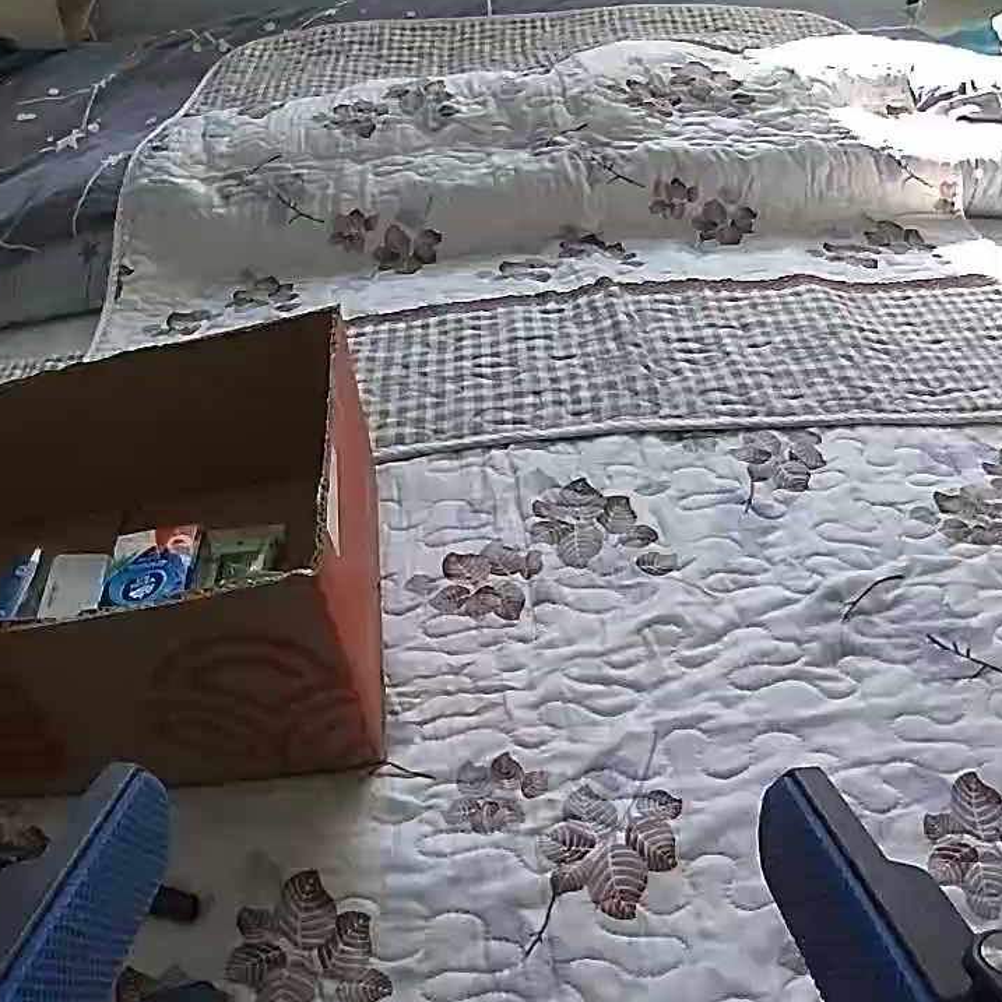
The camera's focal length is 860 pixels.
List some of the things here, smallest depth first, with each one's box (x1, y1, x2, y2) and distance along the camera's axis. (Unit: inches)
1. small packaged item: [103, 524, 203, 608], 16.8 in
2. small packaged item: [36, 553, 112, 620], 17.5 in
3. small packaged item: [197, 524, 285, 588], 18.2 in

